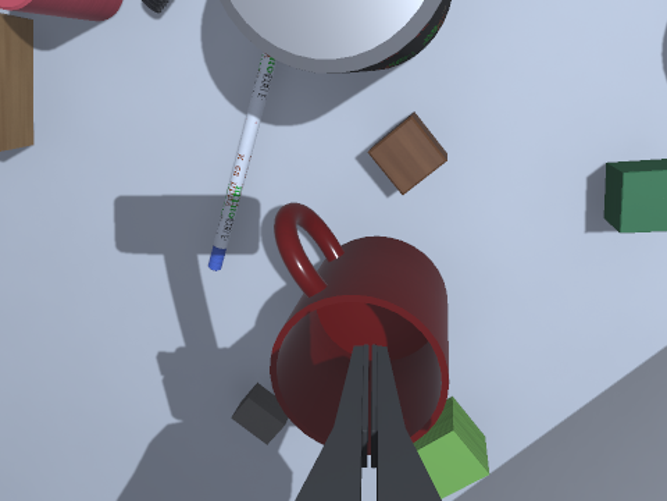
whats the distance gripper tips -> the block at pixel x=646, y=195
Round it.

16 cm.

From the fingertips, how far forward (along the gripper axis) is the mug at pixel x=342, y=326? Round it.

12 cm.

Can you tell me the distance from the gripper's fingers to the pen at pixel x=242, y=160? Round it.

16 cm.

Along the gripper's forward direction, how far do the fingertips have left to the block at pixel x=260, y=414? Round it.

9 cm.

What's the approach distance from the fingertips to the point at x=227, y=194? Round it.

14 cm.

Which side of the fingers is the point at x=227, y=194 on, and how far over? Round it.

8 cm to the left.

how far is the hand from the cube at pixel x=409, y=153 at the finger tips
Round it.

13 cm.

